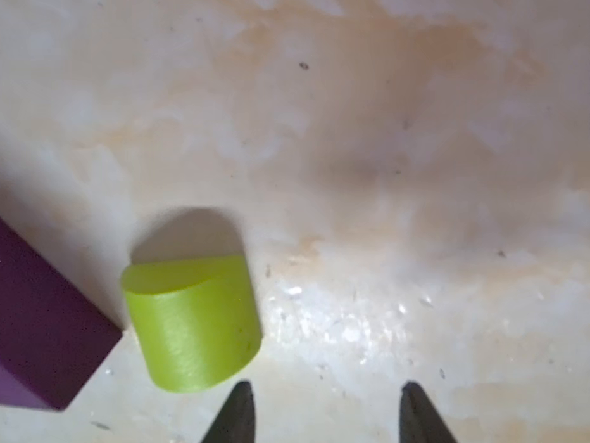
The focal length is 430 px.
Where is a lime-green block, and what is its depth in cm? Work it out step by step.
Location: (190, 301)
Edges: (137, 333), (255, 308)
Span in the image = sqrt((255 - 137)^2 + (333 - 308)^2) = 121 px
Actual span ≈ 3.1 cm
Depth = focal length * actual span / span in the image = 430 * 3.1 / 121 = 11.0 cm
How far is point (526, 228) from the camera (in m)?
0.11
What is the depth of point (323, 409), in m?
0.13
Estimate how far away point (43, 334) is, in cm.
11.3
